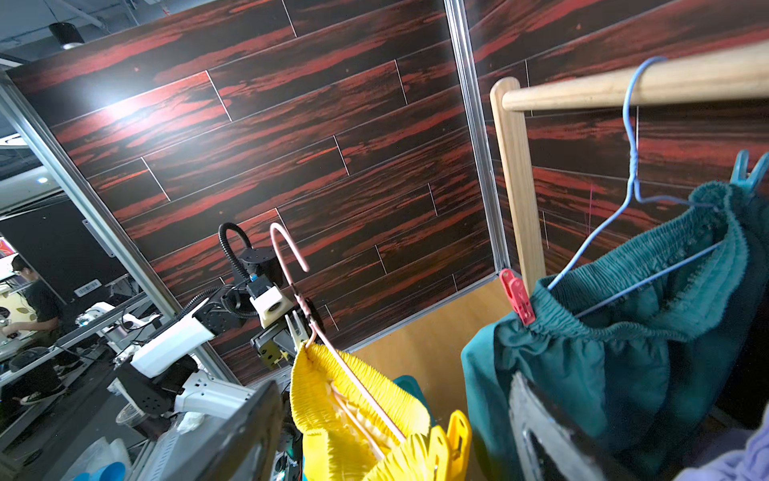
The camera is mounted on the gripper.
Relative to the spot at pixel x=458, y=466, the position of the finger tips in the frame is higher.
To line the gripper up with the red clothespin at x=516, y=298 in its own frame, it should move 4.7 inches right and 2.9 inches down.
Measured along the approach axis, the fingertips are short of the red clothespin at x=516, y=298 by 5.7 inches.
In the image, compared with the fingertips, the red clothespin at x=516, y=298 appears higher.
